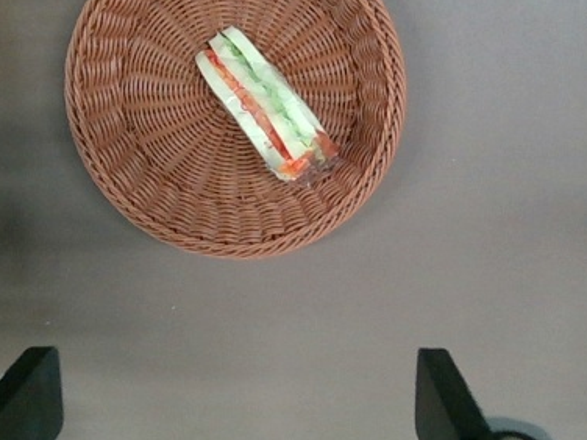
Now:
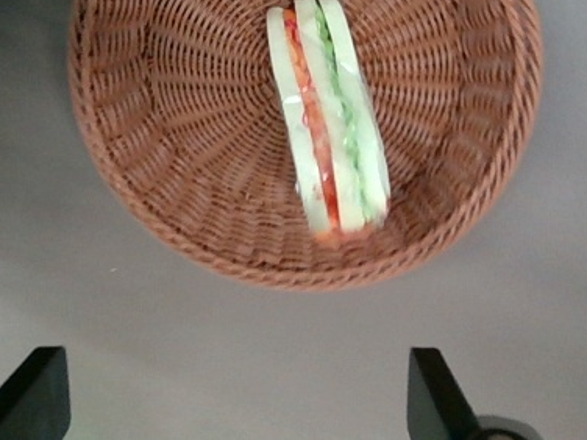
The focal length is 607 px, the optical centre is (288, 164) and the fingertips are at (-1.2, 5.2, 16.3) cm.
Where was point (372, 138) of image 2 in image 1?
[290, 96]
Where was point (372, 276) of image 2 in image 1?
[351, 207]
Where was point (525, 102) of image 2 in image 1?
[387, 34]
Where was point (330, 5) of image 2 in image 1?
[232, 33]
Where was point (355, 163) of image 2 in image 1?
[284, 115]
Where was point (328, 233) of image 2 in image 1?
[286, 166]
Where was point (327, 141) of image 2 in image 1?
[262, 112]
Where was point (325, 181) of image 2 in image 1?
[270, 135]
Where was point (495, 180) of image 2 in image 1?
[397, 96]
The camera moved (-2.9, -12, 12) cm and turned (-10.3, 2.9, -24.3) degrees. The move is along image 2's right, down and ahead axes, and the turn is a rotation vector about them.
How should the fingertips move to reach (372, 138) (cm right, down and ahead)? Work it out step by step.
In image 1: (290, 96)
Lens distortion: small
With the camera's turn undone = (290, 96) rotated by (10.3, -2.9, 24.3) degrees = (312, -14)
Disparity in y = -14 - 138 = -152 px
Pixels from centre = -14 - 164 = -178 px
Depth = (focal length * move down - pixels from centre * move ahead) / disparity = (607 * (-12) - (-178) * 12) / (-152) = (-7284 - (-2136)) / (-152) = -5148 / (-152) = 33.9 cm
Right of the camera = (x - centre x) * depth / focal length = (372 - 288) * 33.9 / 607 = 4.7 cm
Down from the camera = (y - centre y) * depth / focal length = (138 - 164) * 33.9 / 607 = -1.5 cm
Offset = (right, down, depth) - fingertips = (4.7, -1.5, 33.9) - (-1.2, 5.2, 16.3) = (5.9, -6.7, 17.6) cm
Between the fingers? no
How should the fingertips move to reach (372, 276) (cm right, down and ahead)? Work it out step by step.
In image 1: (351, 207)
Lens distortion: small
With the camera's turn undone = (351, 207) rotated by (10.3, -2.9, 24.3) degrees = (321, 117)
Disparity in y = 117 - 276 = -159 px
Pixels from centre = 117 - 164 = -47 px
Depth = (focal length * move down - pixels from centre * move ahead) / disparity = (607 * (-12) - (-47) * 12) / (-159) = (-7284 - (-564)) / (-159) = -6720 / (-159) = 42.3 cm
Right of the camera = (x - centre x) * depth / focal length = (372 - 288) * 42.3 / 607 = 5.9 cm
Down from the camera = (y - centre y) * depth / focal length = (276 - 164) * 42.3 / 607 = 7.8 cm
Offset = (right, down, depth) - fingertips = (5.9, 7.8, 42.3) - (-1.2, 5.2, 16.3) = (7.1, 2.6, 26.0) cm
Between the fingers? no
